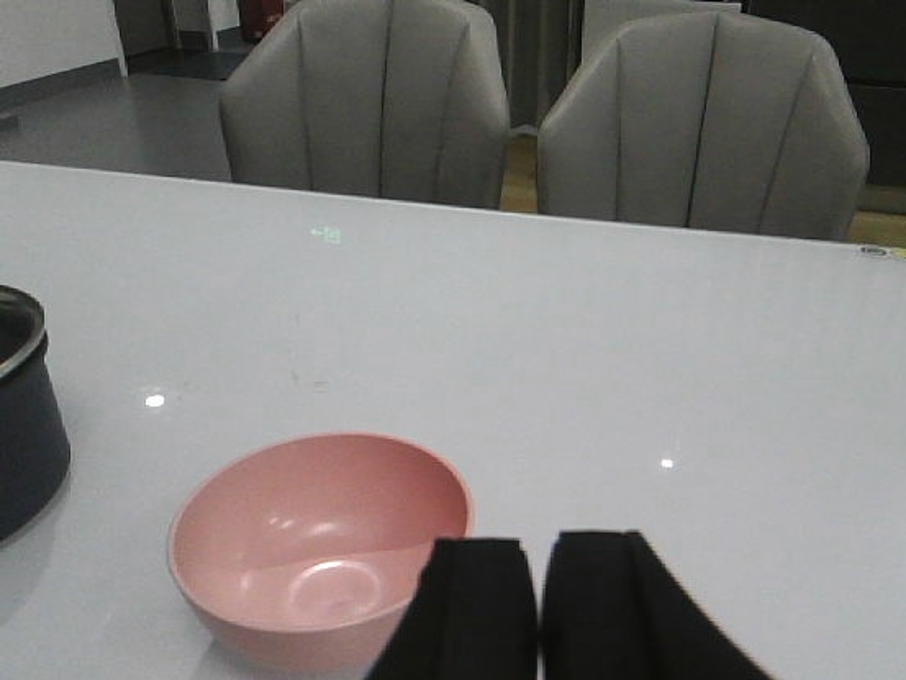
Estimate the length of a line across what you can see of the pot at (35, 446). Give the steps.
True size ~ 12.4 cm
Edges: (35, 300), (35, 513)
Size in the image = 513 - 300 = 213 px
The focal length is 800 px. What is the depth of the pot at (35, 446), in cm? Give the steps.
Distance = focal length * true size / size in the image = 800 * 12.4 / 213 = 46.6 cm
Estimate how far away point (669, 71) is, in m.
1.24
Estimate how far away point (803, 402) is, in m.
0.58
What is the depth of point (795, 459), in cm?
51.9
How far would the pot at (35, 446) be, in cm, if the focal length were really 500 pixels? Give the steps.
Distance = focal length * true size / size in the image = 500 * 12.4 / 213 = 29.1 cm
